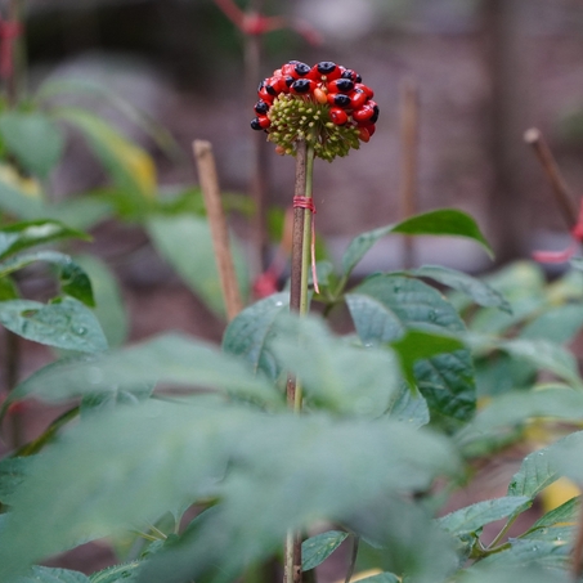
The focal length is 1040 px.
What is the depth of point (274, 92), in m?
0.409
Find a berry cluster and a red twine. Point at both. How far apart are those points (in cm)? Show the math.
Berry cluster: at (315, 108), depth ≈ 40.6 cm
Red twine: at (310, 207), depth ≈ 41.3 cm
Offset in the image plane ≈ 3.8 cm
Depth offset = 41.3 − 40.6 = 0.7 cm
Straight-line distance = √(offset in the image plane² + depth offset²) = √(3.8² + 0.7²) = 3.9 cm
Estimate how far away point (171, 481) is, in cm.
29.9
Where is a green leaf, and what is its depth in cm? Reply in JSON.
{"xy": [146, 372], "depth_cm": 31.5}
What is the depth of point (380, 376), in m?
0.328
